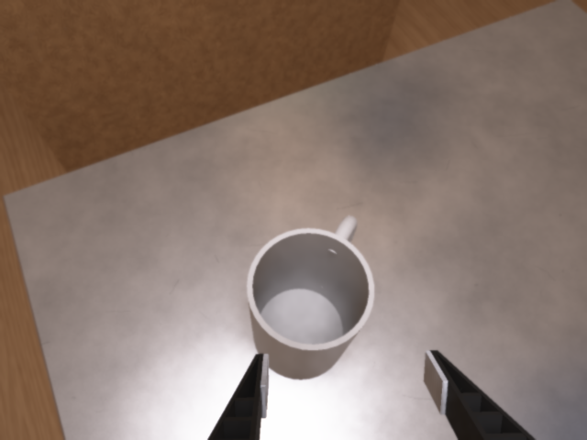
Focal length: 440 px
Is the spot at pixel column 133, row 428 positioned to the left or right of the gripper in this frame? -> left
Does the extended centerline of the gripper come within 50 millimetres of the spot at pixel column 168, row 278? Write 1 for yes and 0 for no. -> 0
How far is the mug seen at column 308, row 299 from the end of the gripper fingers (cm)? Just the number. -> 17.9
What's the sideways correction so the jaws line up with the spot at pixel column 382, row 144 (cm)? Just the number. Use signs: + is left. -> -7.0
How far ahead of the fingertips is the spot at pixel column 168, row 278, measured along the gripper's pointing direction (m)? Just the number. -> 0.184
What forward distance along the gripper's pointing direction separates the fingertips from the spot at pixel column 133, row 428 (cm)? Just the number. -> 11.0
